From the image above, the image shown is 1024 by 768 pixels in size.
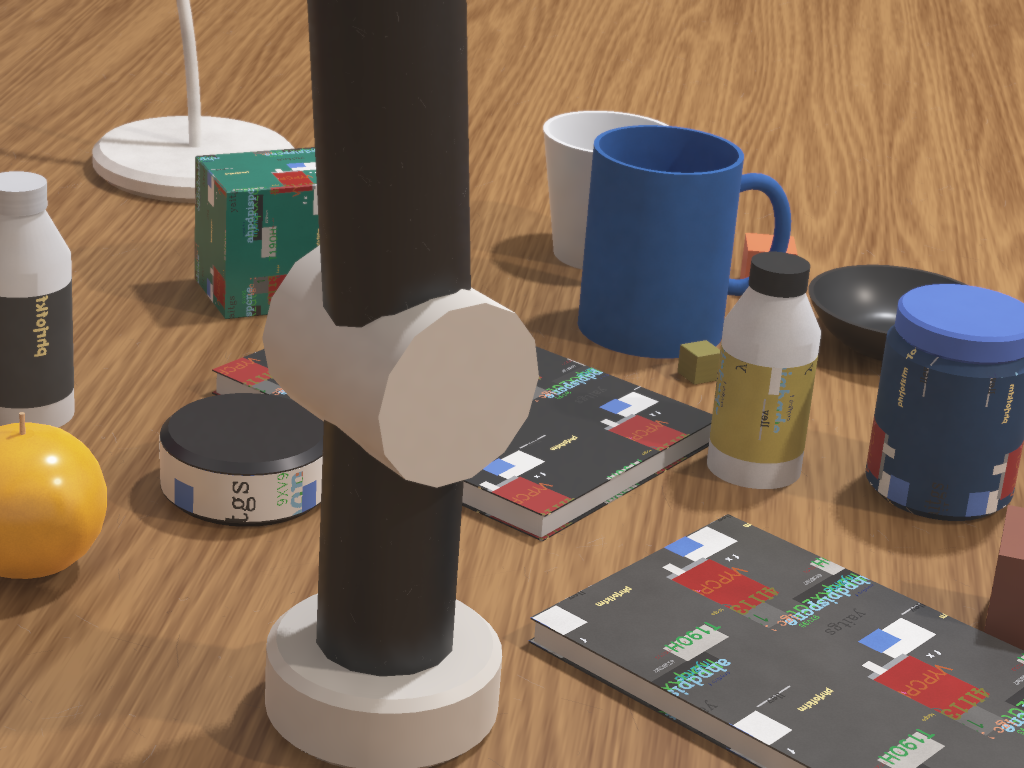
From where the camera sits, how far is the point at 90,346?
1191 millimetres

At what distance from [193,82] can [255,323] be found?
0.274m

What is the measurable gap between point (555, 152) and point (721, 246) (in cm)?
15.5

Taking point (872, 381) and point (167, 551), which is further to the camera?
point (872, 381)

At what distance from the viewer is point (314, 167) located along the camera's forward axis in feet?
4.106

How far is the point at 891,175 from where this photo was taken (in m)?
1.562

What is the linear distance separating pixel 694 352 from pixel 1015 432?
21.0 centimetres

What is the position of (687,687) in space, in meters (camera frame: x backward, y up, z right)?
(-0.891, -0.129, 0.075)

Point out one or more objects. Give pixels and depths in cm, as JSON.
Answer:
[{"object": "bottle", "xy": [765, 377], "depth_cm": 106.2}, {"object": "block", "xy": [699, 362], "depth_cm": 119.5}]

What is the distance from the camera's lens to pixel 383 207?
754mm

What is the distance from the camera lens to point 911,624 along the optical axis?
951mm

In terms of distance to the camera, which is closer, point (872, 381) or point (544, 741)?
point (544, 741)

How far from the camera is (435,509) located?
2.684 feet

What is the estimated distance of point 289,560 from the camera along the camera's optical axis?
0.990 meters

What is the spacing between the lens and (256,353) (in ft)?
3.816

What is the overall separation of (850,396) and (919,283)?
0.136m

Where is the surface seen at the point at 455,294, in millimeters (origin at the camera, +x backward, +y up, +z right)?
(-781, 33, -21)
